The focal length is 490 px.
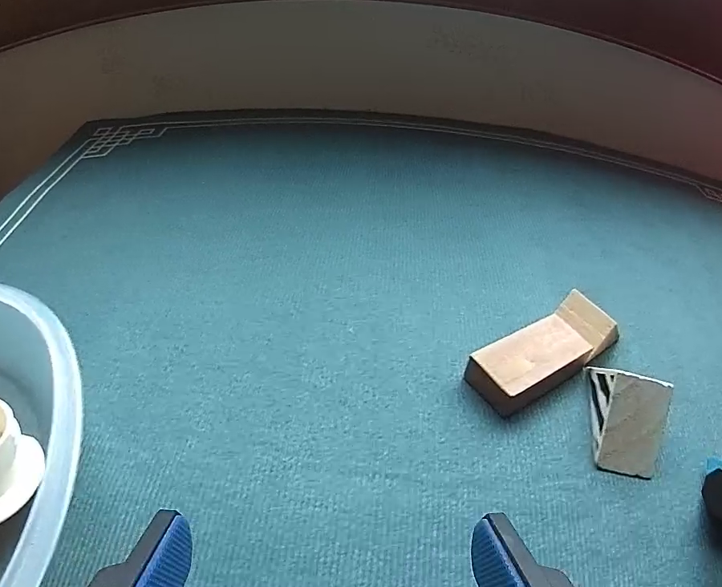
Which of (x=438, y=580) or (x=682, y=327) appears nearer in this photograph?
(x=438, y=580)

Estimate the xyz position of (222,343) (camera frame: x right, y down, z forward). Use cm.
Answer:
(-6.4, 2.2, 22.1)

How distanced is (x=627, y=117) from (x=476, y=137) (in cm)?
18.2

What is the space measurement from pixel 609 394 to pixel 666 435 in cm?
4.5

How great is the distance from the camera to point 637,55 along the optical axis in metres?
0.409

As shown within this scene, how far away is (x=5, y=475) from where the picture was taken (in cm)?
13.5

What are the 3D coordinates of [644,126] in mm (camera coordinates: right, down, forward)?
(306, -195, 454)

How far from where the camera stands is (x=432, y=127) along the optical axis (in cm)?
44.8

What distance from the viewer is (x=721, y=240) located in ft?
1.182

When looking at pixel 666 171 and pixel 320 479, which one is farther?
pixel 666 171

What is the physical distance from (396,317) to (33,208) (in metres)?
0.298

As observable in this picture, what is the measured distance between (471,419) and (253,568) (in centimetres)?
10.5

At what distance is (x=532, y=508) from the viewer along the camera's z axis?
0.164 m

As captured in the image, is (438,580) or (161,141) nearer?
(438,580)

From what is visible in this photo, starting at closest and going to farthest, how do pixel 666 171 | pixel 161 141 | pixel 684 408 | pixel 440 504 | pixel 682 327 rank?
pixel 440 504 < pixel 684 408 < pixel 682 327 < pixel 161 141 < pixel 666 171

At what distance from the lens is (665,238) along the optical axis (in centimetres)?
34.0

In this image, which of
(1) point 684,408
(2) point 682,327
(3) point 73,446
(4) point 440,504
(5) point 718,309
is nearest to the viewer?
(3) point 73,446

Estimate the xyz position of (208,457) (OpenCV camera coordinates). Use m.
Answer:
(-0.058, 0.061, 0.173)

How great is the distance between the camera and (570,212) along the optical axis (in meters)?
0.347

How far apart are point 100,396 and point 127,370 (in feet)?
0.059

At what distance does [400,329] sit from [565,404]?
85 mm

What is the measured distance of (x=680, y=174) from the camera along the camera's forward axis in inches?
18.21

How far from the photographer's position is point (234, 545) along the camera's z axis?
0.481ft
